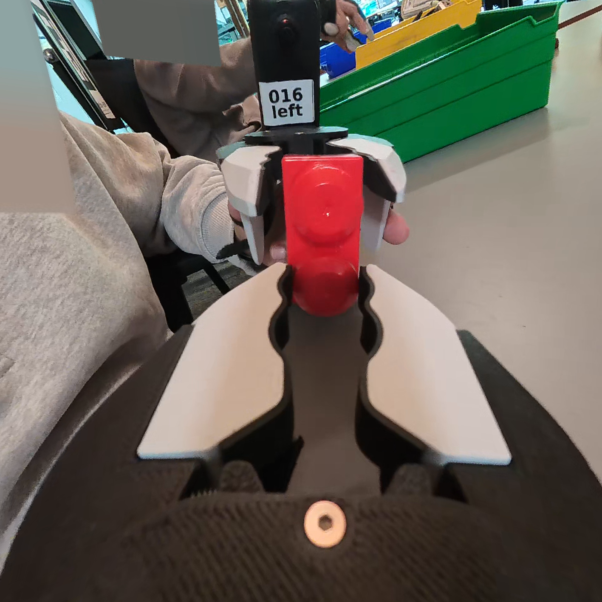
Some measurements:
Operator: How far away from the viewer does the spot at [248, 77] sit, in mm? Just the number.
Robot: 833
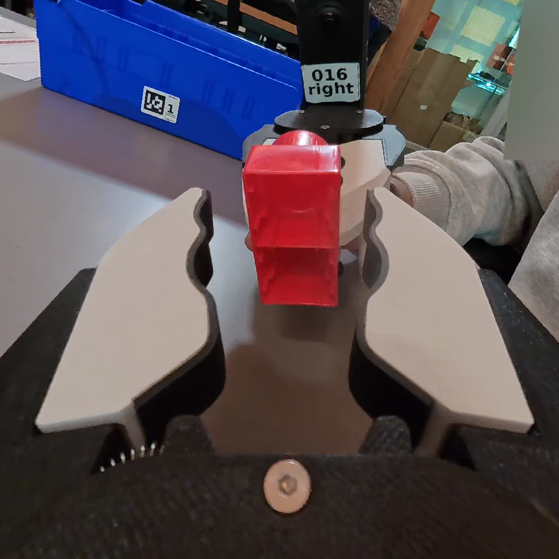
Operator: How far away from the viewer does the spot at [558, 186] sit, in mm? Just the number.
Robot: 334
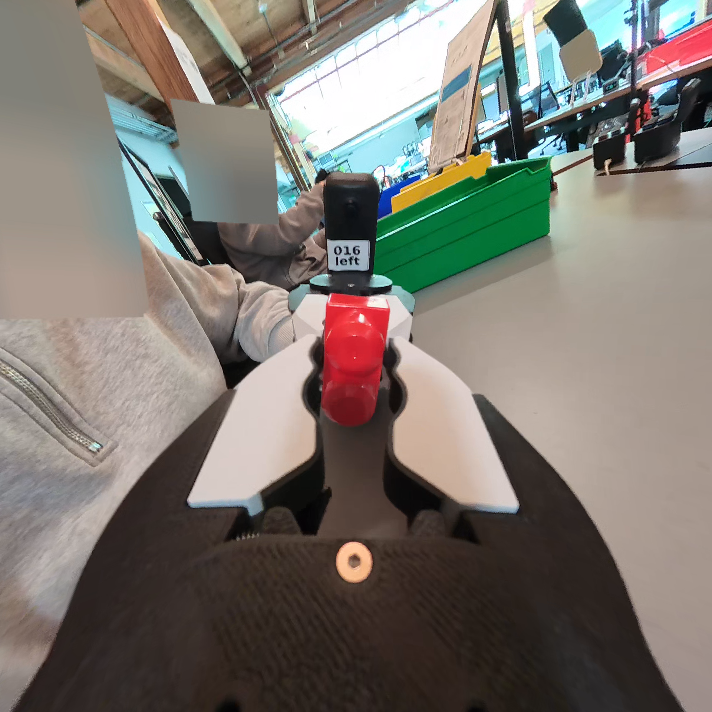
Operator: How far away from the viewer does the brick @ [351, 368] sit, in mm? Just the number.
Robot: 134
